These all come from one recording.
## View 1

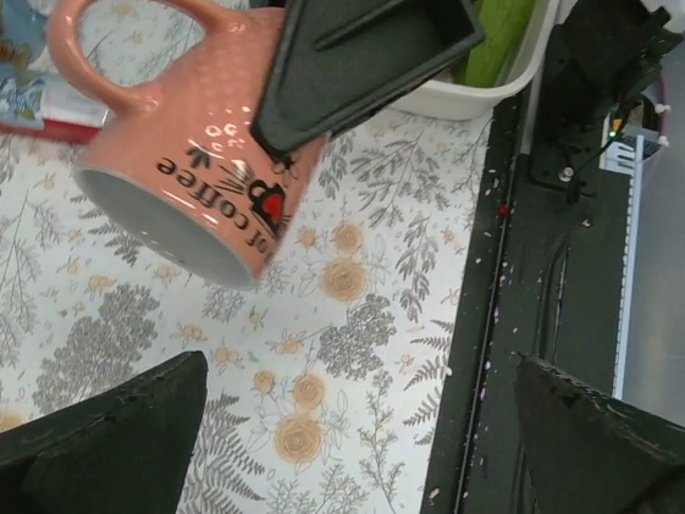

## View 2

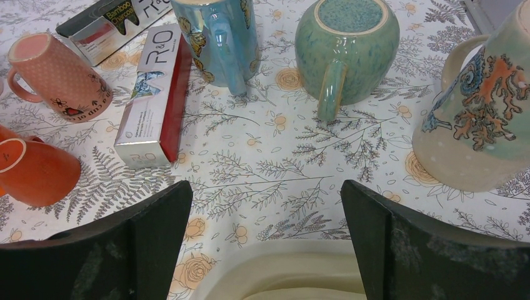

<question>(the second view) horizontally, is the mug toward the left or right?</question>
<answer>left</answer>
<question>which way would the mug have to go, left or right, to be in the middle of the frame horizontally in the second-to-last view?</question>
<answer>right</answer>
